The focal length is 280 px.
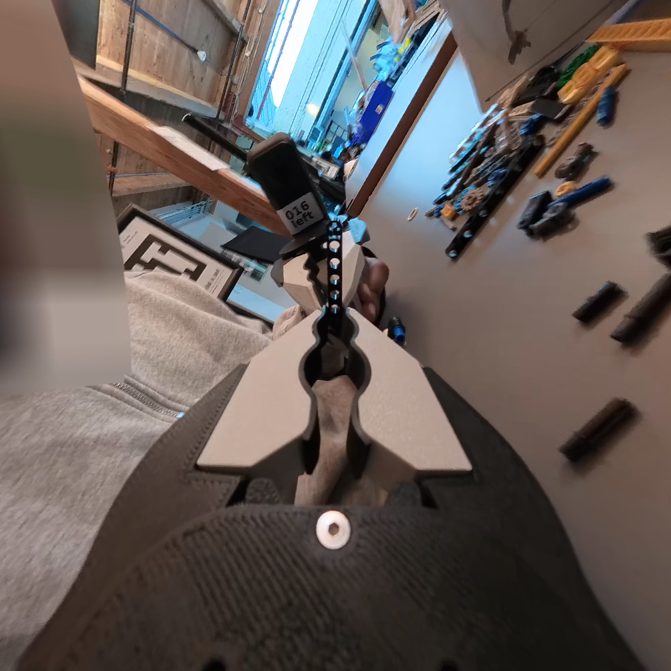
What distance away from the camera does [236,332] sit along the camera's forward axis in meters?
0.34

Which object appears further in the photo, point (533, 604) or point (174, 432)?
point (174, 432)

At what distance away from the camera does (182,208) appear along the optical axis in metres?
4.97

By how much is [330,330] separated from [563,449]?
102 millimetres

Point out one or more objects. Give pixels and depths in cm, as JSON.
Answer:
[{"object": "perforated black beam", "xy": [334, 270], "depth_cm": 13.4}]

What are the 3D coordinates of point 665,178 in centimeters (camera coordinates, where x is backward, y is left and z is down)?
(-10.4, -12.2, -5.8)

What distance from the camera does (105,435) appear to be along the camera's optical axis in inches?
8.06

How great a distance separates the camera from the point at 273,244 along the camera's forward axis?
4.497 ft

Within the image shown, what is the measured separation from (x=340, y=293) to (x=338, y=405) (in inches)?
6.07

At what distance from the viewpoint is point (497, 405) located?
0.404ft

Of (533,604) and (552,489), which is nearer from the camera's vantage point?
(533,604)

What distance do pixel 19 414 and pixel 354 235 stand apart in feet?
0.89

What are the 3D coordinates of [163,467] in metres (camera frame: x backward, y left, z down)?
(-0.064, 0.039, 0.030)

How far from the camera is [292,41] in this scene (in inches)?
188.58

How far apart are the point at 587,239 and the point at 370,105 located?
2065 mm

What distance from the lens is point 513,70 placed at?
23.9 cm

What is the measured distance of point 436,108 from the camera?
51.6 cm

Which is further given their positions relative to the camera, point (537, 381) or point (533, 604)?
point (537, 381)
